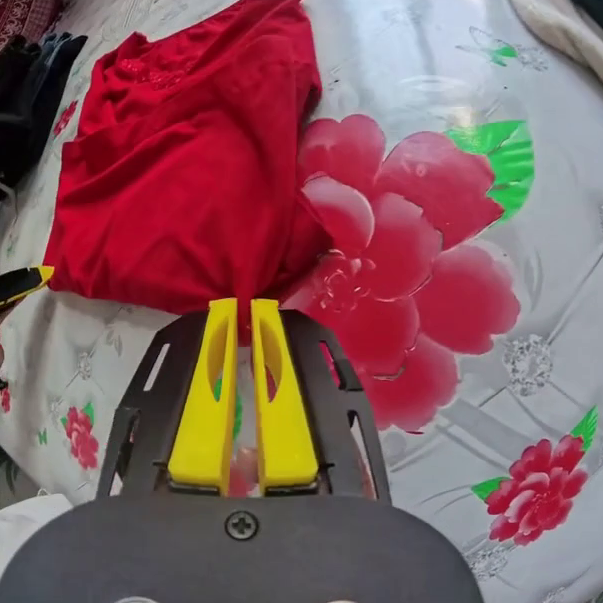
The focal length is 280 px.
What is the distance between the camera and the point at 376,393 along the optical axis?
167 millimetres

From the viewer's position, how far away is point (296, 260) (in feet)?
0.590

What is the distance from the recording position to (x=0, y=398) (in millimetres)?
355

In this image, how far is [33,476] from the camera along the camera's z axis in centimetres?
29.5

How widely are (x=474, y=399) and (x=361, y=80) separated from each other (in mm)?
234

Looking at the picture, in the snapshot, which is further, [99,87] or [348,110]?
[99,87]

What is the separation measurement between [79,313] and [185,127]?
24.5cm

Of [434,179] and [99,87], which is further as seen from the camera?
[99,87]

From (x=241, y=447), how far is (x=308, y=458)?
0.498 ft

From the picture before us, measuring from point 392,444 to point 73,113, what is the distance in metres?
0.655

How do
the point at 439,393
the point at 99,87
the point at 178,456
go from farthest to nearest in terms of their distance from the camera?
the point at 99,87, the point at 439,393, the point at 178,456

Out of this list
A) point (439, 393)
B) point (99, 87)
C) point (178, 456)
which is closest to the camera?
point (178, 456)

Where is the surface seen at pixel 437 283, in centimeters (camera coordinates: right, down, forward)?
(8.2, -1.1, 16.2)

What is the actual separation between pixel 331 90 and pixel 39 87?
0.585 meters

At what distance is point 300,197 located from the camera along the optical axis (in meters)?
0.187

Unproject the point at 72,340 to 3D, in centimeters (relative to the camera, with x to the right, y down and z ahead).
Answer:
(-27.9, 4.8, 26.6)

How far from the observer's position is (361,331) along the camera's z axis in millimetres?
173

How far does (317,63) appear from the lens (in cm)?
19.5

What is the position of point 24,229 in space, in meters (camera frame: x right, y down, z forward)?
(-0.510, -0.146, 0.345)

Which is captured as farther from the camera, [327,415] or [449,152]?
[449,152]

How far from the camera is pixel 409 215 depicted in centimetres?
16.9

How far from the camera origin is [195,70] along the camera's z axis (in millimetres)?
223

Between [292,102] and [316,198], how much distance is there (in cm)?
7.2
